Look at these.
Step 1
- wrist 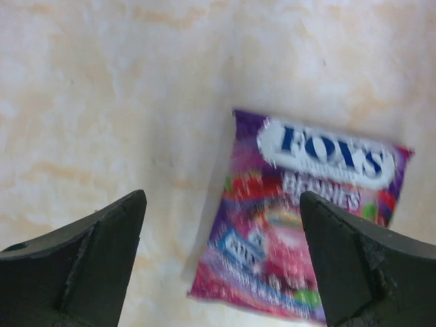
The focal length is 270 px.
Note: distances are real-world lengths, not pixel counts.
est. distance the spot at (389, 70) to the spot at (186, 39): 16 cm
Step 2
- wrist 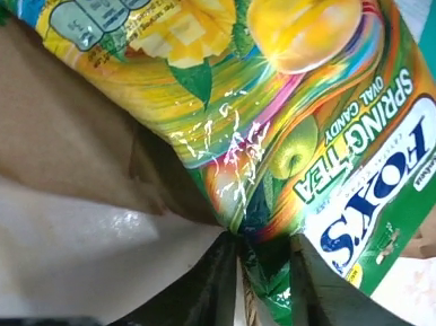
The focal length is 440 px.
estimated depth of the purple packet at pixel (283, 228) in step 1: 18 cm
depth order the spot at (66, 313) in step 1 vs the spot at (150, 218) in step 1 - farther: the spot at (150, 218) in step 1
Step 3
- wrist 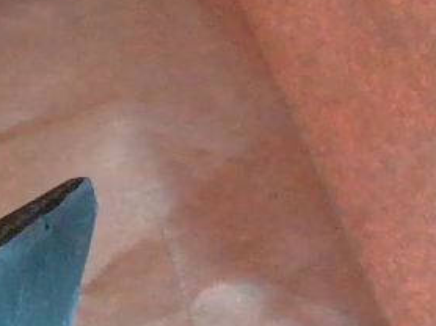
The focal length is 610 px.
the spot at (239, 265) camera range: 19 cm
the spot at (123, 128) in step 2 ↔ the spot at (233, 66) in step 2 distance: 4 cm
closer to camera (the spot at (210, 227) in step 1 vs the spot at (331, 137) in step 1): the spot at (331, 137) in step 1
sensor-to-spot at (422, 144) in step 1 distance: 20 cm
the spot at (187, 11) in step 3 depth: 23 cm
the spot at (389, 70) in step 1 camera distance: 20 cm
